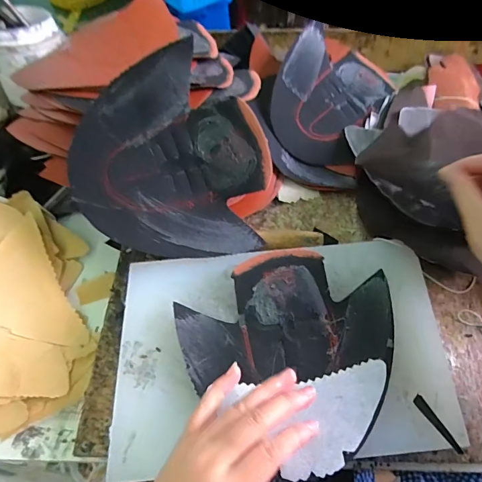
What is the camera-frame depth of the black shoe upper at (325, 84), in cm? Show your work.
Edge pixels: (355, 51), (293, 157)
Physical size across the view ≈ 16.0 cm
Apparent size = sqrt((355 - 293)^2 + (157 - 51)^2) = 123 px
Focal length ≈ 380 px
Depth = focal length * physical size / apparent size = 380 * 16.0 / 123 = 49.4 cm
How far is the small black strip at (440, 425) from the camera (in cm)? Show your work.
Edge pixels: (415, 396), (460, 454)
Physical size across the view ≈ 6.2 cm
Apparent size = sqrt((460 - 415)^2 + (454 - 396)^2) = 73 px
Depth = focal length * physical size / apparent size = 380 * 6.2 / 73 = 32.3 cm
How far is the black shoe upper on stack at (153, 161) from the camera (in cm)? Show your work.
Edge pixels: (176, 40), (176, 258)
Physical size across the view ≈ 20.9 cm
Apparent size = 258 - 40 = 218 px
Depth = focal length * physical size / apparent size = 380 * 20.9 / 218 = 36.4 cm
